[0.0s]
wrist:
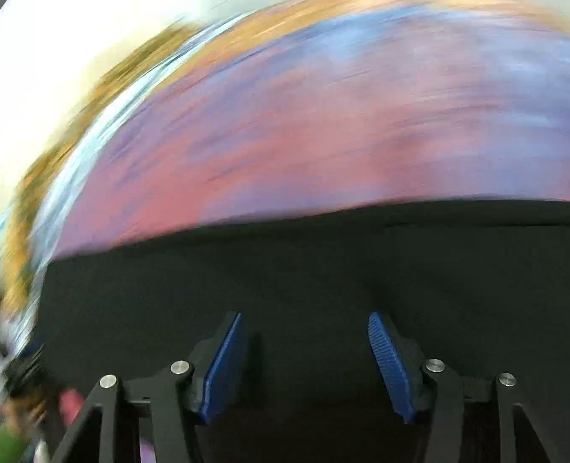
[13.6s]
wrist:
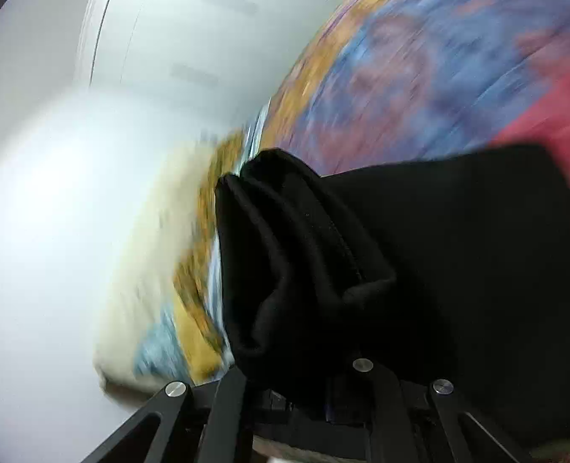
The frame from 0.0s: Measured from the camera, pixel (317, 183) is 16.0 centimetres away.
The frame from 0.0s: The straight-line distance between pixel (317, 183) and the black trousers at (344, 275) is 6.3 centimetres.
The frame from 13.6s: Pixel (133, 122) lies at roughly 190.1 centimetres from the camera.
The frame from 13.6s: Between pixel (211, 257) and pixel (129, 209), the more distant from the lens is pixel (129, 209).
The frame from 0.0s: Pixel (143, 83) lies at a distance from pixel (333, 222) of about 101.9 centimetres.
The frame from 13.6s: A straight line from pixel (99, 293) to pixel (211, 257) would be 72.8 centimetres long.
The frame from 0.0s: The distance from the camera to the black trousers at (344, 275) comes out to 12.6 centimetres.
